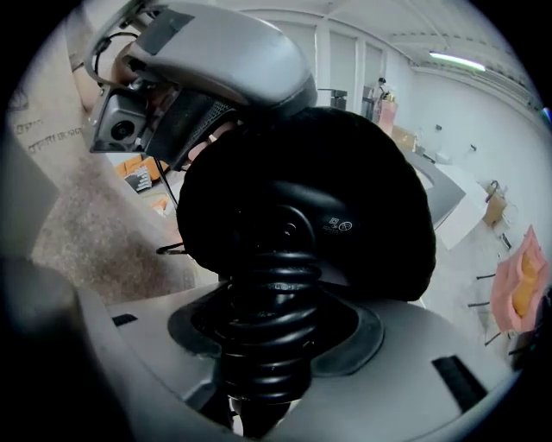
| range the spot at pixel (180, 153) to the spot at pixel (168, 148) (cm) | 1.3 |
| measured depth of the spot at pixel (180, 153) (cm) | 6.9 |
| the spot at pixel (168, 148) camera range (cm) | 6.9 |
